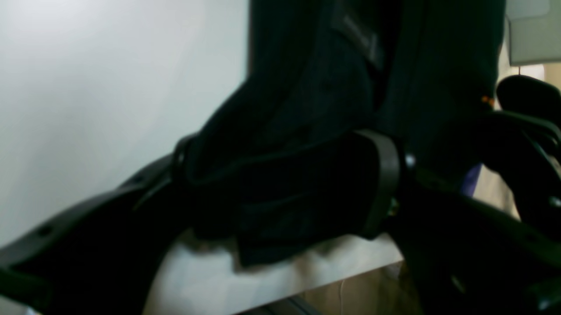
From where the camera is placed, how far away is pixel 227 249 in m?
0.14

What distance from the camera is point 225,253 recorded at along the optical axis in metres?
0.14

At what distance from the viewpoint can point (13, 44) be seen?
0.08 m

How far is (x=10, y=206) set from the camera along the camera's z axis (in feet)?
0.28

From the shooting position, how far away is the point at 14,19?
8.1cm

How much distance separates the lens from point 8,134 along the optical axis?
3.30 inches

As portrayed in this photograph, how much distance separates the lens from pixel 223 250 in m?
0.14

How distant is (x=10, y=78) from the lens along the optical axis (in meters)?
0.08
